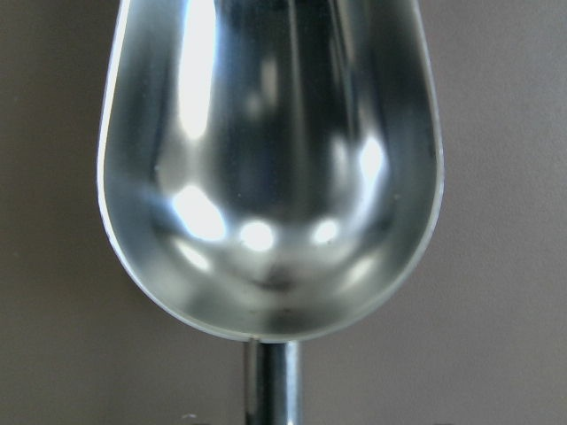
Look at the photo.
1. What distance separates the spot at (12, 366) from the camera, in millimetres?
172
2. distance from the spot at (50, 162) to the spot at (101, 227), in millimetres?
31
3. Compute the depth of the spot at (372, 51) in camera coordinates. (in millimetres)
138
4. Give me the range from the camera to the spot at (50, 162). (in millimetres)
157
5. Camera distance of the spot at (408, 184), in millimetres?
142
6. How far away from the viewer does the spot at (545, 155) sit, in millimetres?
158
